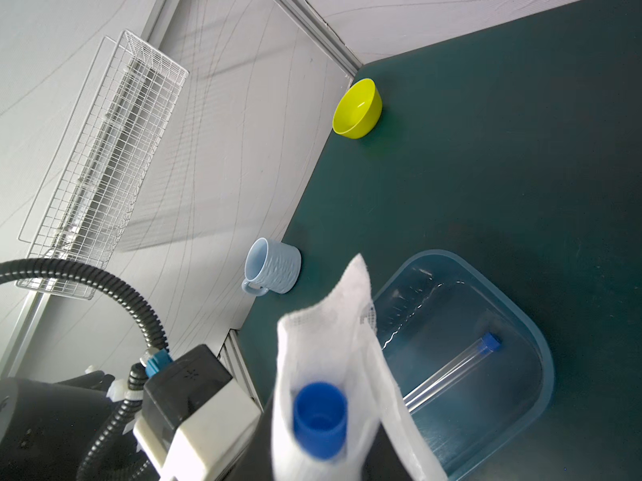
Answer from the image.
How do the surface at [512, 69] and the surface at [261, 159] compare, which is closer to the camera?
The surface at [512, 69]
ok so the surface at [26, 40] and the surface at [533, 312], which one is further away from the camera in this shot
The surface at [26, 40]
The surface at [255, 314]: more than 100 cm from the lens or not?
No
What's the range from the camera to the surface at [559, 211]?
About 28.3 cm
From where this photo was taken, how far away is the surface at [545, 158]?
About 30.9 cm
